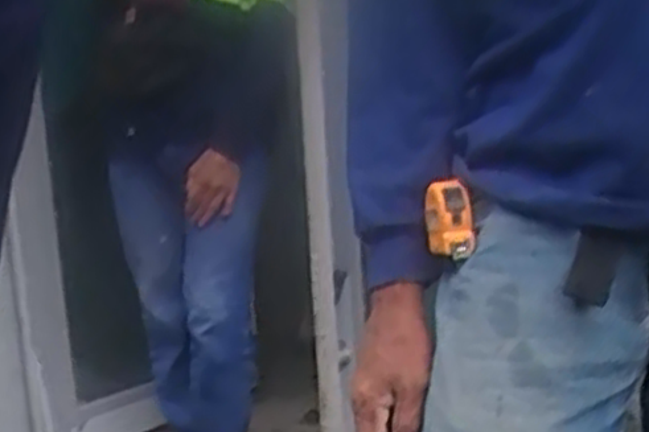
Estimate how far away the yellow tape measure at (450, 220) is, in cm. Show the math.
Edge pixels: (446, 179), (456, 262)
Real span ≈ 6.9 cm
Span in pixels = sqrt((456 - 446)^2 + (262 - 179)^2) = 84 px
Focal length ≈ 950 px
Distance from the camera = focal length * real span / span in pixels = 950 * 6.9 / 84 = 78.0 cm
